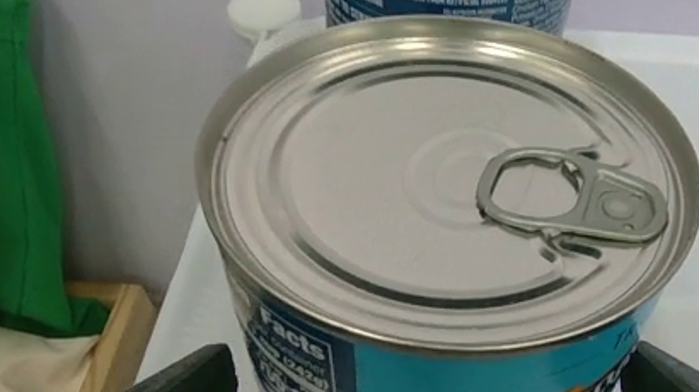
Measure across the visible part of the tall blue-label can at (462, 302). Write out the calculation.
Actual size ≈ 8.0 cm
Edges: (198, 166), (616, 382)
Size in pixels = √((616 - 198)² + (382 - 166)²) = 471 px
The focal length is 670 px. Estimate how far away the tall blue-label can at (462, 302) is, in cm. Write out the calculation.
Depth = focal length · actual size / size in pixels = 670 · 8.0 / 471 = 11.4 cm
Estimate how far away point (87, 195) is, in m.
0.489
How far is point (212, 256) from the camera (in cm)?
23.0
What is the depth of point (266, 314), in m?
0.101
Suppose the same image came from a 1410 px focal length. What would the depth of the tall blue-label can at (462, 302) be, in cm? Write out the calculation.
Depth = focal length · actual size / size in pixels = 1410 · 8.0 / 471 = 23.9 cm
